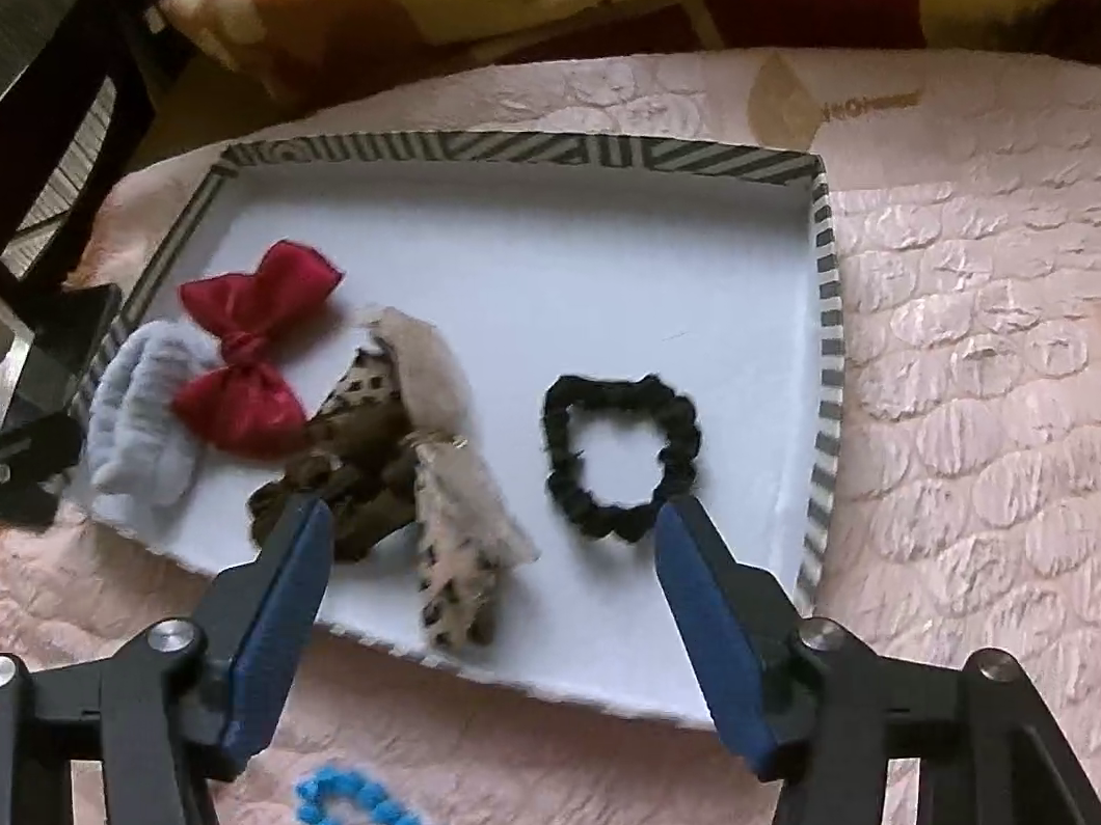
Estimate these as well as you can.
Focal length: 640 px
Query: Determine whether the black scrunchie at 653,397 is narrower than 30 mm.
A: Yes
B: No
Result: B
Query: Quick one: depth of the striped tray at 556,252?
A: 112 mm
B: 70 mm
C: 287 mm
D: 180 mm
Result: C
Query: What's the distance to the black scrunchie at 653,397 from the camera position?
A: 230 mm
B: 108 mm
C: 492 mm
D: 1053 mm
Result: A
